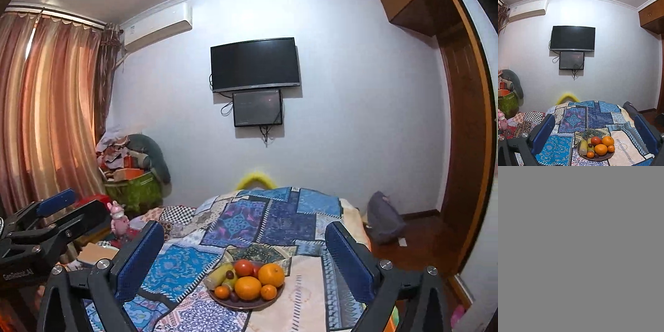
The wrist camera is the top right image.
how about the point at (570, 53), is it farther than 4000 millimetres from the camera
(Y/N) N.
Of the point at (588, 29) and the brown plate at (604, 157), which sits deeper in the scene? The point at (588, 29).
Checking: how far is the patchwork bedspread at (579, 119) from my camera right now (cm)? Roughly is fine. ~73 centimetres.
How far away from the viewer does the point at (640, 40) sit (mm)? ~1626 millimetres.
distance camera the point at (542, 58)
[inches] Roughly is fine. ~60 inches.
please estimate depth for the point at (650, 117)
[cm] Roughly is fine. ~164 centimetres.
